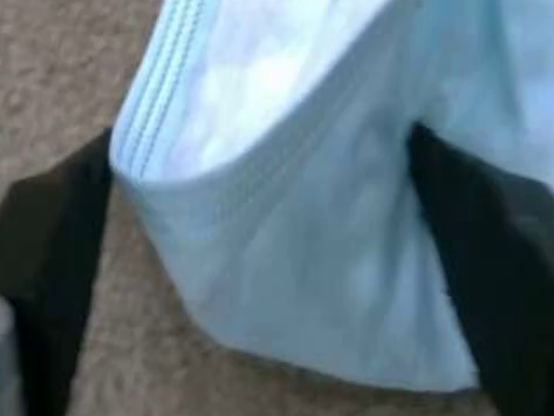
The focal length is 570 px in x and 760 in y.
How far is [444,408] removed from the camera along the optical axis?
0.134 meters

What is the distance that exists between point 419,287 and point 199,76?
57mm

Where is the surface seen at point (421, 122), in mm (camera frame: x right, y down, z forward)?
(30, -14, 123)

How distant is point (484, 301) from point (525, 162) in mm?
31

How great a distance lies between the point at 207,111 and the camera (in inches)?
4.87

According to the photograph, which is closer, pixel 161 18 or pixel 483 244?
pixel 483 244

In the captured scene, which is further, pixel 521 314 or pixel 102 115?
pixel 102 115

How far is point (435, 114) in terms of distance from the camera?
0.405 ft

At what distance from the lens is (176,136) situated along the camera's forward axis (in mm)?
123

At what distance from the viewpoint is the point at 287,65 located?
0.121m

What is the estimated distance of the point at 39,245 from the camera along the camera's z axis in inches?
3.30

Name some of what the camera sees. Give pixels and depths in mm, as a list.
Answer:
- light-blue face mask [380, 141]: 121 mm

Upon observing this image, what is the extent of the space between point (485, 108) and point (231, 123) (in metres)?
0.053

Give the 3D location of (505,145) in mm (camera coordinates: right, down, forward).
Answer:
(46, -10, 121)

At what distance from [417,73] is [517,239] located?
0.133 ft

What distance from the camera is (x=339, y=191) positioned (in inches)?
4.62

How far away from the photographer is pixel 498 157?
12.1 centimetres
